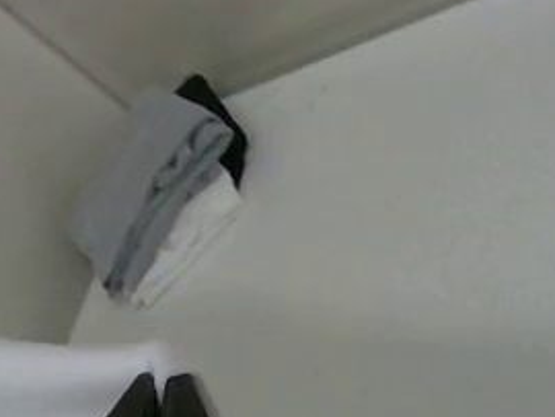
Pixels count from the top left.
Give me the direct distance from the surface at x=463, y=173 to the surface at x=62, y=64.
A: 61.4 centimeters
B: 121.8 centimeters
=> A
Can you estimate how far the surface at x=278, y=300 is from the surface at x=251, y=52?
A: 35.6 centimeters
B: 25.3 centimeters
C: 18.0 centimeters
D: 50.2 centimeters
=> A
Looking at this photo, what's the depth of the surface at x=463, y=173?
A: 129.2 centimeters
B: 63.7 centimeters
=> B
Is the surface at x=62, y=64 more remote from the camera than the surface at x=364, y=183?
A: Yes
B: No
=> A
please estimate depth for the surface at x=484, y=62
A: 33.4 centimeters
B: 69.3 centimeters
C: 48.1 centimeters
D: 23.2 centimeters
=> B
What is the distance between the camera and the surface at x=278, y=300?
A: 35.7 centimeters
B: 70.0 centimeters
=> B
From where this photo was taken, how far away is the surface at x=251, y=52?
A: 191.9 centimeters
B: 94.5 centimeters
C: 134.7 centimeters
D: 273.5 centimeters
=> B
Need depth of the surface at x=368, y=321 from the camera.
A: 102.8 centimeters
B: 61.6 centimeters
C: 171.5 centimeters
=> B
